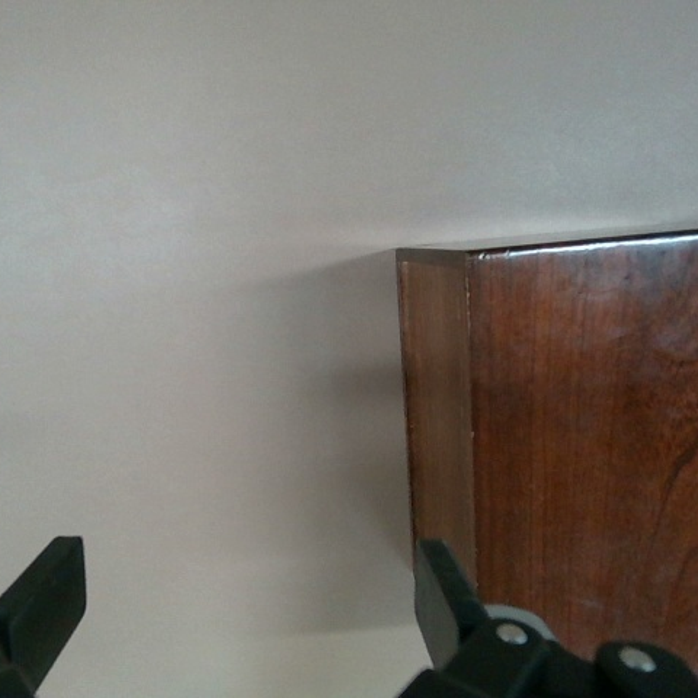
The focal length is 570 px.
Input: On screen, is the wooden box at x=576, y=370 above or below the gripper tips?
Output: Above.
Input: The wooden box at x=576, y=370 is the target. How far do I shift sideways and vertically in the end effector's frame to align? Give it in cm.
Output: Right by 18.9 centimetres, up by 3.7 centimetres.
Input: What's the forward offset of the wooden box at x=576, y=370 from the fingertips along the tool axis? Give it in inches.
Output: 7.3 inches.
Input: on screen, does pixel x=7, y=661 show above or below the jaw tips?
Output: Below.
